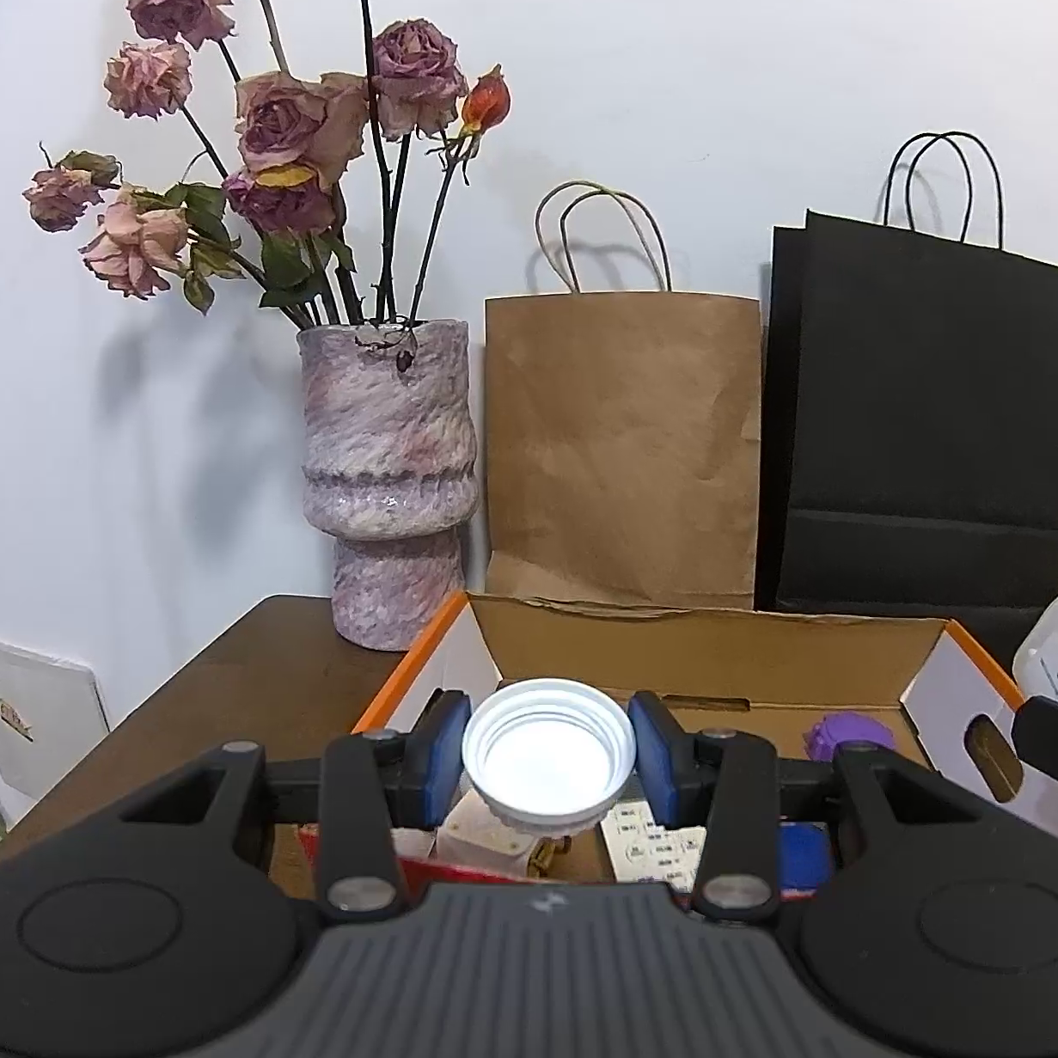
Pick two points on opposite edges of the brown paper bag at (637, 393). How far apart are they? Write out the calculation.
Actual span ≈ 20.4 cm
Edges: (486, 391), (760, 396)
Span in pixels = sqrt((760 - 486)^2 + (396 - 391)^2) = 274 px
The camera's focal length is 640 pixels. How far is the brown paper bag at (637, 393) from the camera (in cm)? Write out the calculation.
Distance = focal length * actual span / span in pixels = 640 * 20.4 / 274 = 47.6 cm
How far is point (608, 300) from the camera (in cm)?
43.2
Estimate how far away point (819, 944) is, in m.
0.048
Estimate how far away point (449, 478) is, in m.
0.445
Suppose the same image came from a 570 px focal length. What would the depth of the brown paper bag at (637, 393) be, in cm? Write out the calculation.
Distance = focal length * actual span / span in pixels = 570 * 20.4 / 274 = 42.4 cm
